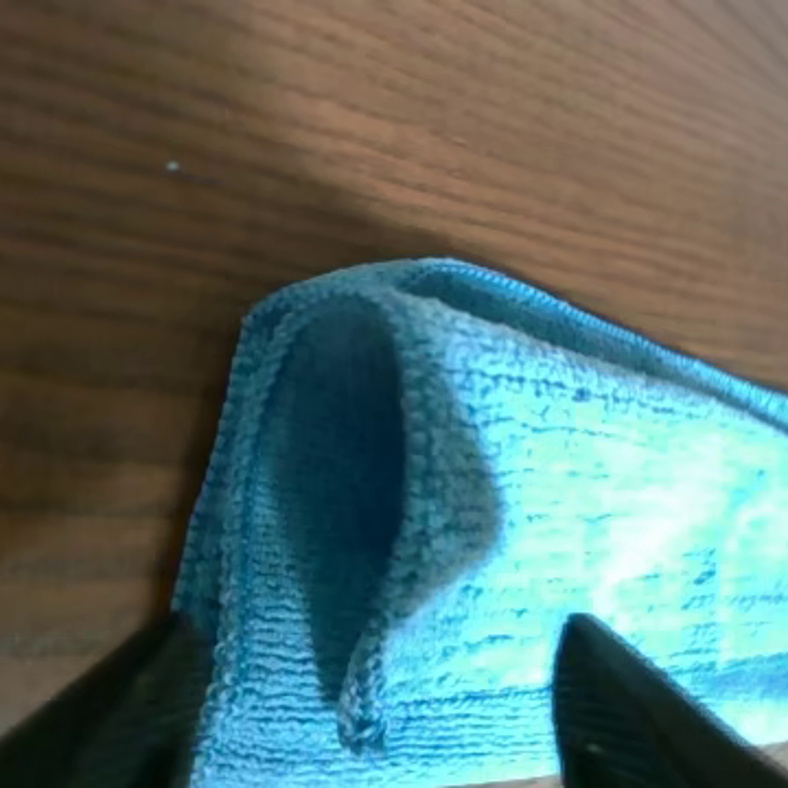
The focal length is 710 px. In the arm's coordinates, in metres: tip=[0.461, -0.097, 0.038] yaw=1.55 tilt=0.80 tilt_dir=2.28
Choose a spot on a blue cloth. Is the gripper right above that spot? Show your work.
Blue cloth: pixel (493, 471)
Going straight down, the gripper lands at: (253, 600)
Gap right in the image ≈ 0.032 m
Gap up in the image ≈ 0.022 m
Image right, in the arm's axes = (cos(yaw), sin(yaw)) = (cos(1.55), sin(1.55)) = (0.021, 1.000)
Image up, in the arm's axes = (-sin(yaw), cos(yaw)) = (-1.000, 0.021)
Move = gap right × image right + gap up × image up = 0.032 × (0.021, 1.000) + 0.022 × (-1.000, 0.021) = (-0.021, 0.032) m
New position = tip + move = (0.461, -0.097) + (-0.021, 0.032) = (0.440, -0.065) m
Distance to move = √((-0.021)² + 0.032²) = 0.038 m
Lined up (within 0.02 m)? 0.038 ≥ 0.02, so no
